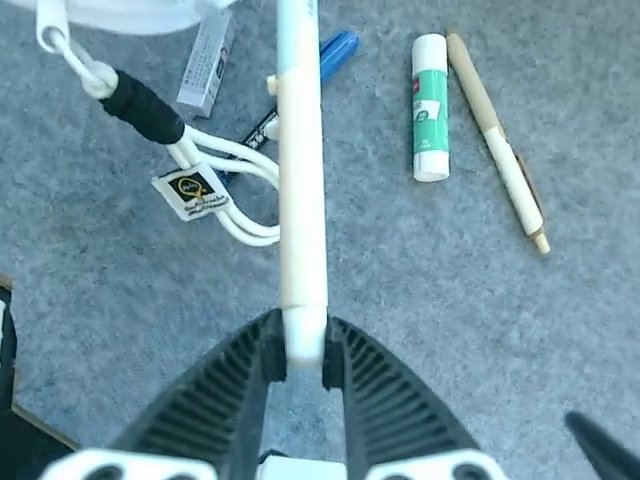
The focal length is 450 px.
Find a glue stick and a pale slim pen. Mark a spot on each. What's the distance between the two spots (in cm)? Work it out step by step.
Glue stick: pixel (430, 109), depth ~ 25.0 cm
Pale slim pen: pixel (521, 189), depth ~ 25.8 cm
Difference in the image plane ~ 6.9 cm
Depth difference = 25.8 - 25.0 = 0.8 cm
Straight-line distance = sqrt(difference in the image plane**2 + depth difference**2) = sqrt(6.9**2 + 0.8**2) = 6.9 cm
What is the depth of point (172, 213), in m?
0.254
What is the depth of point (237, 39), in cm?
26.8
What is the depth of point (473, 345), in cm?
25.3
